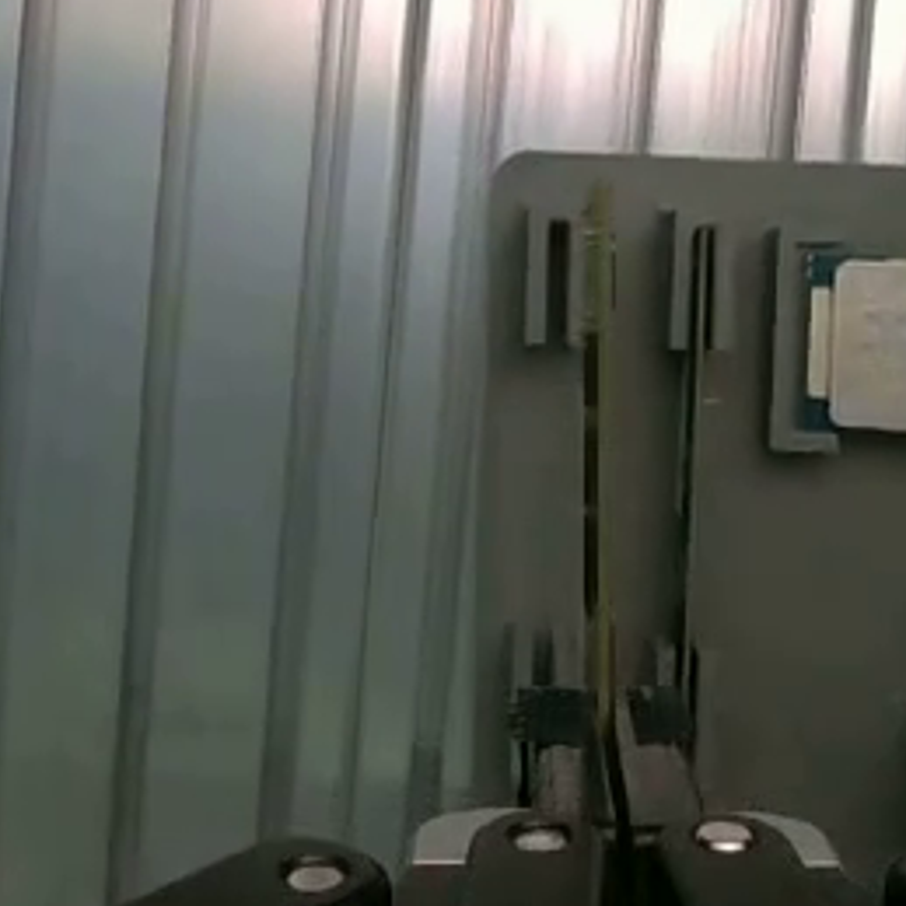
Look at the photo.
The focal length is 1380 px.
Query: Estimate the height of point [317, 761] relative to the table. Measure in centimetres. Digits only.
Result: 0.0
